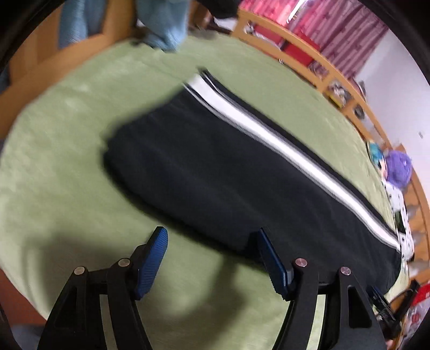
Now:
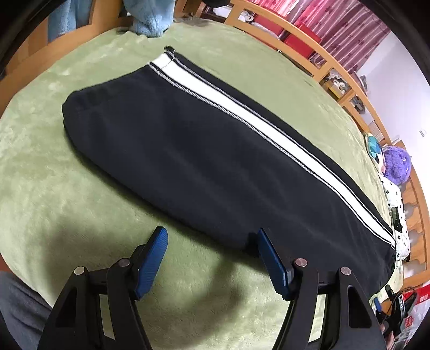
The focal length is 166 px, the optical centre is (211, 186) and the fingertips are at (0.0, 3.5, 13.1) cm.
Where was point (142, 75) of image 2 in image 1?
[184, 103]
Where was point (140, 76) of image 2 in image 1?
[183, 104]
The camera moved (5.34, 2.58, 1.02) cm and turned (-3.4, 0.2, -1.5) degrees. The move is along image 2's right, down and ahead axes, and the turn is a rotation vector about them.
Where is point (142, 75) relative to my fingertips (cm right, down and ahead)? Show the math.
Match in image 1: (184, 103)
Lens distortion: too large to triangulate
Estimated depth ≈ 17.4 cm
Right of the camera ≈ -9.5 cm
Down from the camera ≈ -15.0 cm
Offset = (right, down, depth) - fingertips = (-9.5, -15.0, 17.4) - (0.0, 3.5, 13.1) = (-9.5, -18.5, 4.3) cm
Between the fingers? no
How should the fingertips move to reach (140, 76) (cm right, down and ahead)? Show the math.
Match in image 1: (183, 104)
Lens distortion: too large to triangulate
Estimated depth ≈ 17.3 cm
Right of the camera ≈ -9.6 cm
Down from the camera ≈ -14.9 cm
Offset = (right, down, depth) - fingertips = (-9.6, -14.9, 17.3) - (0.0, 3.5, 13.1) = (-9.6, -18.4, 4.2) cm
Between the fingers? no
